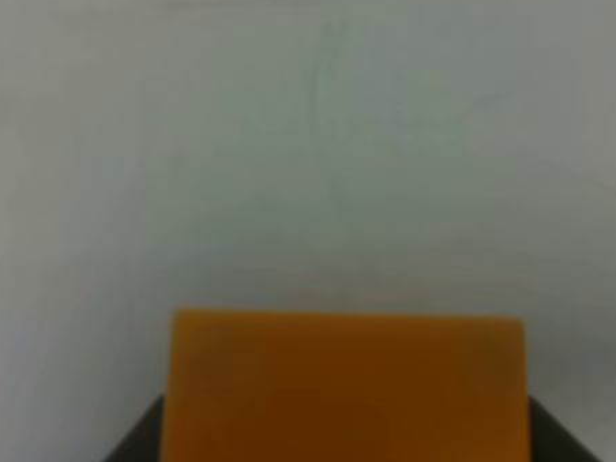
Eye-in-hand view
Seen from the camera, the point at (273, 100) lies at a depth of 13.9 cm.
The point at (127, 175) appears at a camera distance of 13.9 cm.
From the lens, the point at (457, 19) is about 13.7 cm away.
